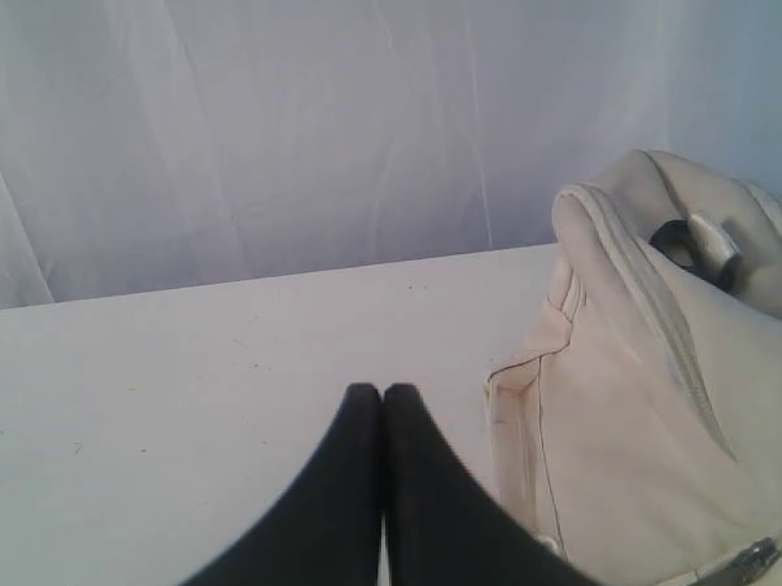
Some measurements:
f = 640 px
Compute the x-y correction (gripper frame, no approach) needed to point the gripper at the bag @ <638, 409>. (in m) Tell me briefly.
You'd move 0.139 m to the right and 0.122 m down.
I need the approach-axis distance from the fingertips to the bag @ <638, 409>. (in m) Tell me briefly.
Estimated 0.191 m.
